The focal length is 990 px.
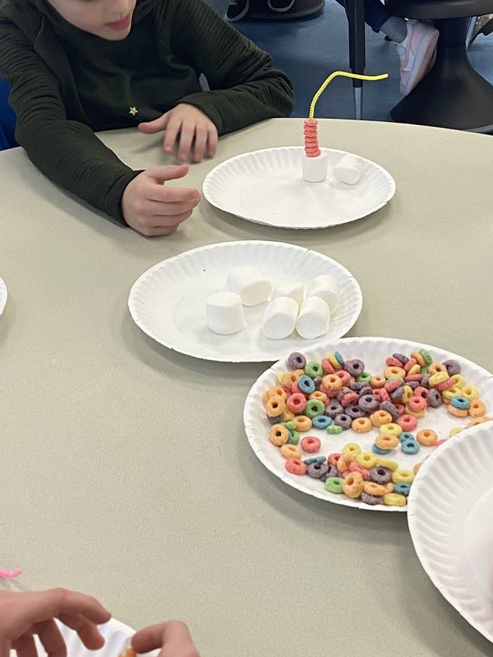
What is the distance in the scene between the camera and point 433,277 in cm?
100

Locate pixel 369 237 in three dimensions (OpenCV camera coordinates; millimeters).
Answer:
(134, -100, 1081)

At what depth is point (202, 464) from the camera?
776mm

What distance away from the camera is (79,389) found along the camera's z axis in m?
0.86

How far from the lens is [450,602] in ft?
2.12

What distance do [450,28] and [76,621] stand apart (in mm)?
2548

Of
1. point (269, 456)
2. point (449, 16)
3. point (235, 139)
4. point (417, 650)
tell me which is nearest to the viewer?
point (417, 650)

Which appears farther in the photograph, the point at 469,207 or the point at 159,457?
the point at 469,207

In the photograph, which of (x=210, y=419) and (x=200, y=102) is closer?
(x=210, y=419)

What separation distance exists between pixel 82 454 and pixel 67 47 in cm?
85

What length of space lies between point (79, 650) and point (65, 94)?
0.95m

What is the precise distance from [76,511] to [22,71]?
2.66 ft

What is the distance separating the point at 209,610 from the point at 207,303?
348 millimetres

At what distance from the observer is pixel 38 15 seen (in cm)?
141

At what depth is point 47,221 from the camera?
3.71 feet

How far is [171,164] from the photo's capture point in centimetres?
126

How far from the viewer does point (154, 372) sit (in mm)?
883

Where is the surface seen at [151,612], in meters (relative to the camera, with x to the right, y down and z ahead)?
(-0.06, 0.18, 0.66)

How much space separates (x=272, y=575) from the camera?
681 millimetres

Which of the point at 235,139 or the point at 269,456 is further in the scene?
the point at 235,139

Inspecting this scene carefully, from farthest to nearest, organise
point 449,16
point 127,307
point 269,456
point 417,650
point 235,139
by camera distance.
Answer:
1. point 449,16
2. point 235,139
3. point 127,307
4. point 269,456
5. point 417,650

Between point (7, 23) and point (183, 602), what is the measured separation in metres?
1.01

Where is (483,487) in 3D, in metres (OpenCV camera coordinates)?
(0.18, 0.12, 0.74)
